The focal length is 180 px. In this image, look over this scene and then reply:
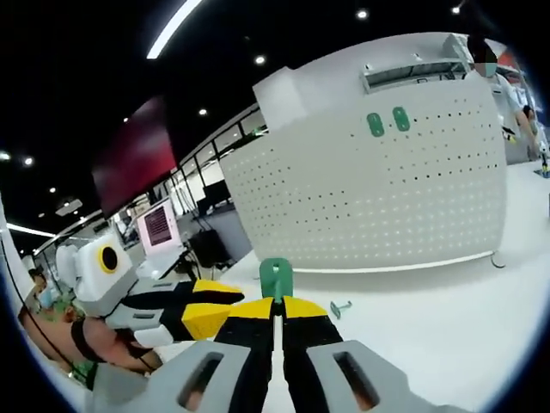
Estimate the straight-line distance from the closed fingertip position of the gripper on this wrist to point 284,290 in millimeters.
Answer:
8

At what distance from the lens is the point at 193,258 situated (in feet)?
10.596

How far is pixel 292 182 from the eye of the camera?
40.4cm

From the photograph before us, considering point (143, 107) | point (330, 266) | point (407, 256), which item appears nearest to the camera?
point (407, 256)

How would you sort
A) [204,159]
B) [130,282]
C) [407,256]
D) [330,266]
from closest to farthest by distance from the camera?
[130,282] < [407,256] < [330,266] < [204,159]

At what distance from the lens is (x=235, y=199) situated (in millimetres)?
526

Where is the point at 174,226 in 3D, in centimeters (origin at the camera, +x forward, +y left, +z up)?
(69.6, 44.6, -6.1)

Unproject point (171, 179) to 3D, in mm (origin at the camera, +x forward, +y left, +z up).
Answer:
(5725, 3872, 1211)

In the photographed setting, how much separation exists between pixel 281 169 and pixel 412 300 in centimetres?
39.5

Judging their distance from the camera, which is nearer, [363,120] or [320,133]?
[363,120]

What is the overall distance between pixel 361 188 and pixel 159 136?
0.682 metres

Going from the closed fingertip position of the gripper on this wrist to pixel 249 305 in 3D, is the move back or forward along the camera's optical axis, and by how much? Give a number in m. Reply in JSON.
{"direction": "back", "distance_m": 0.038}

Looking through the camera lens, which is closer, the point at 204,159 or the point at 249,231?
the point at 249,231

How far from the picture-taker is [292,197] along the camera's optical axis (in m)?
0.419

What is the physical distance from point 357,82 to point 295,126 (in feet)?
8.378

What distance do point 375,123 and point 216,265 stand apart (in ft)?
8.716

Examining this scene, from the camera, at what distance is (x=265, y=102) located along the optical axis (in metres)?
2.554

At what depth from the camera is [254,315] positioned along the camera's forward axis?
0.080 metres

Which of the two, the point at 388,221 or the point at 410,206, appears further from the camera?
the point at 388,221

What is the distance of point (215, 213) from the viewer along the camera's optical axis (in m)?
2.524

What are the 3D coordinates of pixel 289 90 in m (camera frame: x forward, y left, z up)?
(2.285, -0.169, 1.831)

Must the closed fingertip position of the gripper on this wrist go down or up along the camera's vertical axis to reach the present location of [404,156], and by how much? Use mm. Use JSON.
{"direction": "up", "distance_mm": 156}

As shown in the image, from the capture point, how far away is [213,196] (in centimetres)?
288.3

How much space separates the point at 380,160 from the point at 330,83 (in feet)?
8.715

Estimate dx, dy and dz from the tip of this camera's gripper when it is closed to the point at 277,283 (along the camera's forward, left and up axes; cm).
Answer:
(0.0, 1.2, 0.3)

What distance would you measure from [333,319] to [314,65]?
3117mm

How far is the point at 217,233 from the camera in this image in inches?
100.53
